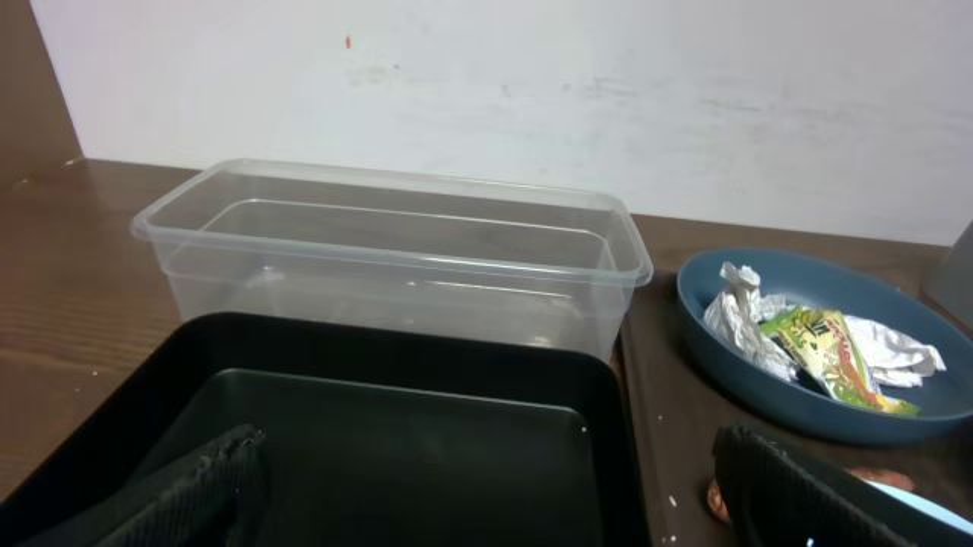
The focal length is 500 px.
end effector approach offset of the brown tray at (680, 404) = 19cm
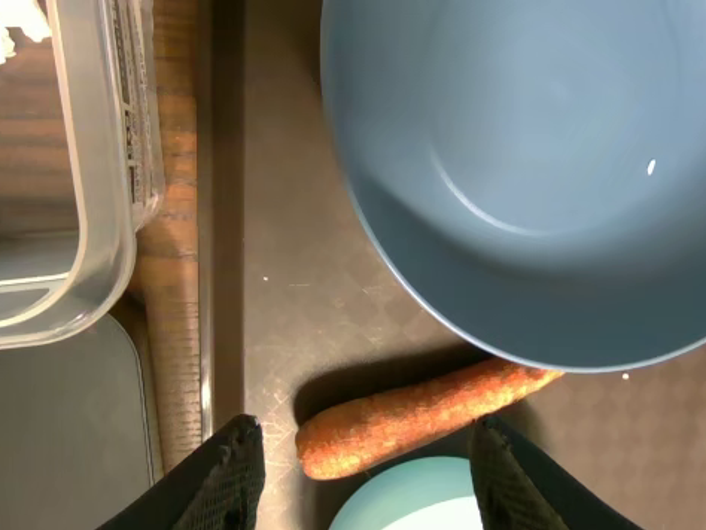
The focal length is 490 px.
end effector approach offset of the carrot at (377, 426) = 7cm
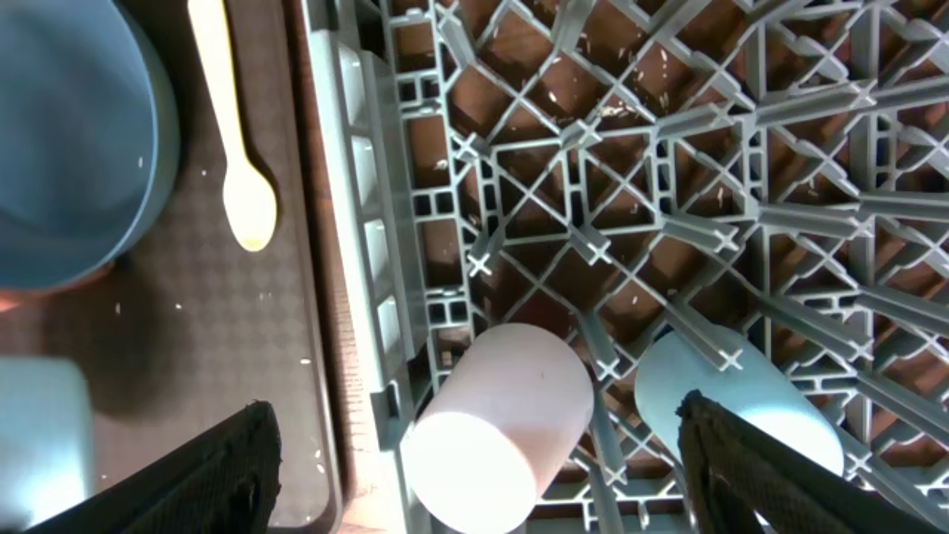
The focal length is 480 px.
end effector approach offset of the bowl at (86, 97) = 25cm
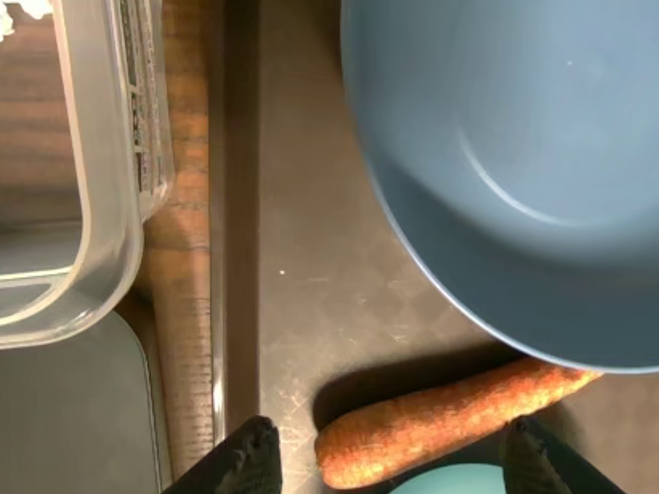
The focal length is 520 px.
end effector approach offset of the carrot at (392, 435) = 7cm
